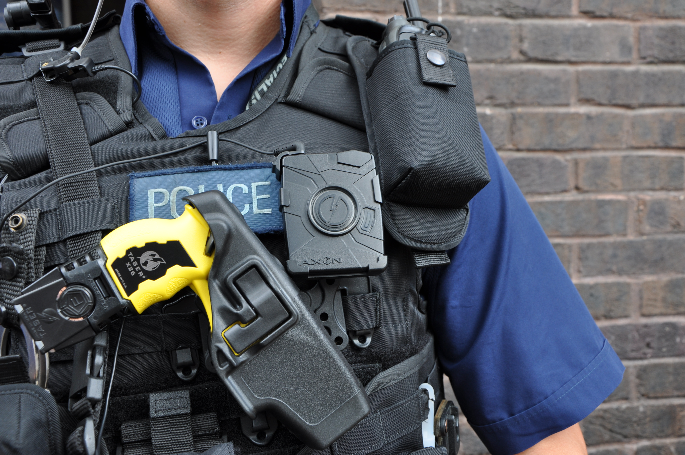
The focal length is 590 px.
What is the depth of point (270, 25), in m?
0.50
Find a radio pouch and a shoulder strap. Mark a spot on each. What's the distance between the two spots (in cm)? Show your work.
Radio pouch: at (420, 138), depth ≈ 41.9 cm
Shoulder strap: at (67, 151), depth ≈ 41.7 cm
Gap across the image ≈ 25.0 cm
Depth gap = 41.9 − 41.7 = 0.2 cm
Straight-line distance = √(gap across the image² + depth gap²) = √(25.0² + 0.2²) = 25.0 cm
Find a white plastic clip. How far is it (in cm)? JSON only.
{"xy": [429, 420], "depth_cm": 46.2}
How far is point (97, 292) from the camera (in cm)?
37.0
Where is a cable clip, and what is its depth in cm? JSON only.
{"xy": [68, 67], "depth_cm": 43.1}
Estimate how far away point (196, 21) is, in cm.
48.4
